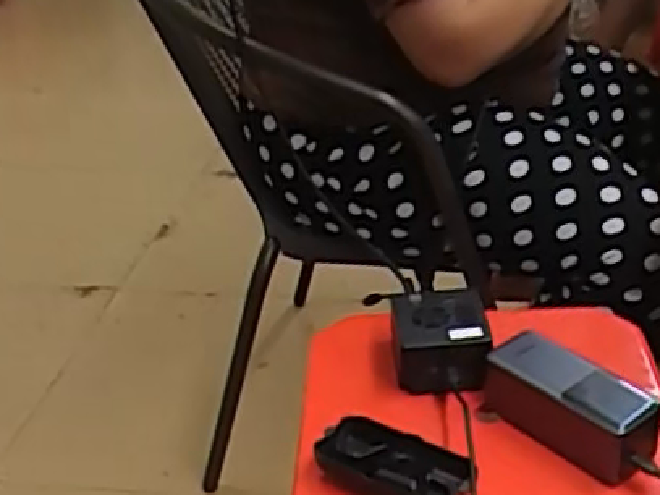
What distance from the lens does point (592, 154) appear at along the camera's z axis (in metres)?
1.049

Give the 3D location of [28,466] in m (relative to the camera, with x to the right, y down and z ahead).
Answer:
(-0.448, 0.329, 1.491)

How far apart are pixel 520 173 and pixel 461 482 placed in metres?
0.485

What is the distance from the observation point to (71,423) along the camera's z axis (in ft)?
5.009

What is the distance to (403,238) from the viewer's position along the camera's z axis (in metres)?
1.116

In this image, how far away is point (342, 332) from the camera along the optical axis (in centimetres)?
86.3

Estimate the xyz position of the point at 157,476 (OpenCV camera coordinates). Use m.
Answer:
(-0.249, 0.334, 1.430)

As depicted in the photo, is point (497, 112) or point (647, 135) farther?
point (647, 135)

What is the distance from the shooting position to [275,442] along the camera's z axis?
1.673 m

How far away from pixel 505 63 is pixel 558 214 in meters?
0.175

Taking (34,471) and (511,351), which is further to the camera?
(34,471)

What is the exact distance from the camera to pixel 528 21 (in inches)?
39.66

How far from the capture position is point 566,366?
0.702 m

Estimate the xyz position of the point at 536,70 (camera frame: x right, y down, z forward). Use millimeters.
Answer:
(242, -209, 1110)

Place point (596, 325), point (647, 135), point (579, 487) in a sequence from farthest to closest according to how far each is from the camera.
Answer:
point (647, 135)
point (596, 325)
point (579, 487)

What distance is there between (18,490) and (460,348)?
94.9cm

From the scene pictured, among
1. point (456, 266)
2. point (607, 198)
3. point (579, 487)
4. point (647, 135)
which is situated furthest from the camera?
point (647, 135)

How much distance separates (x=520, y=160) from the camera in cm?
103.9

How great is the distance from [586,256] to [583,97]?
384mm

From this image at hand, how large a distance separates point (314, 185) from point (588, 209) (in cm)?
33.5

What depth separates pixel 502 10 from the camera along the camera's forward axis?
3.305ft

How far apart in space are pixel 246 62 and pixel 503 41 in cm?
29.2

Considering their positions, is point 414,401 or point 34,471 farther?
point 34,471
